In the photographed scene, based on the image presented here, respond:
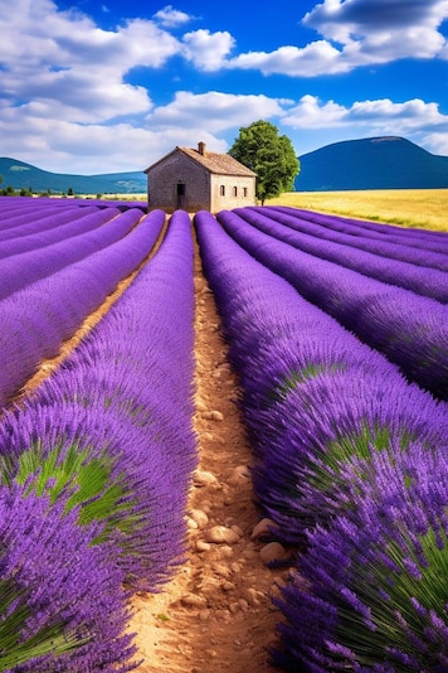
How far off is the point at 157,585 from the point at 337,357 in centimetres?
169

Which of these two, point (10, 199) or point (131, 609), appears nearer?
point (131, 609)

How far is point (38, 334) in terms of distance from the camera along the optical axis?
4721 mm

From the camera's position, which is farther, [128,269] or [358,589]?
[128,269]

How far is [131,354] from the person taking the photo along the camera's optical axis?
304cm

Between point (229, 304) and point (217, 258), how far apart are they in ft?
12.8

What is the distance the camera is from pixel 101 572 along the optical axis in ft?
4.26

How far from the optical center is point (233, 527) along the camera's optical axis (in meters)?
2.44

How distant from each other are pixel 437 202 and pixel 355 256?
1323 inches

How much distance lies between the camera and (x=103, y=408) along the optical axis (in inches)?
85.8

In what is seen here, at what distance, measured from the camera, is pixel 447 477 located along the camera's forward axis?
144cm

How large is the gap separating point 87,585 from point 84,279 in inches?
239

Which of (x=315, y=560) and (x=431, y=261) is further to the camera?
(x=431, y=261)

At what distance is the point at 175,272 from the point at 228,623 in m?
6.14

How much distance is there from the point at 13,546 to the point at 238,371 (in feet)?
11.5

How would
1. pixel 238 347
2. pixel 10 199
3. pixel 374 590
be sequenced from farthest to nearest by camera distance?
pixel 10 199, pixel 238 347, pixel 374 590

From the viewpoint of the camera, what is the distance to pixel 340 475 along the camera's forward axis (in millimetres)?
1890

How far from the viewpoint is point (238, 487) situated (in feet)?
9.20

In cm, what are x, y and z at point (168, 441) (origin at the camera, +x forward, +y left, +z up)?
(238, 25, -46)

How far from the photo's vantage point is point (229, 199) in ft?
109

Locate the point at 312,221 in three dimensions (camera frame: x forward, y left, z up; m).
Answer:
(22.06, -3.56, 4.63)

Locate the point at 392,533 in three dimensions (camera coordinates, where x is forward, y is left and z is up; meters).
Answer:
(1.34, -0.41, -0.48)

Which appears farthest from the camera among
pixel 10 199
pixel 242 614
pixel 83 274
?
pixel 10 199
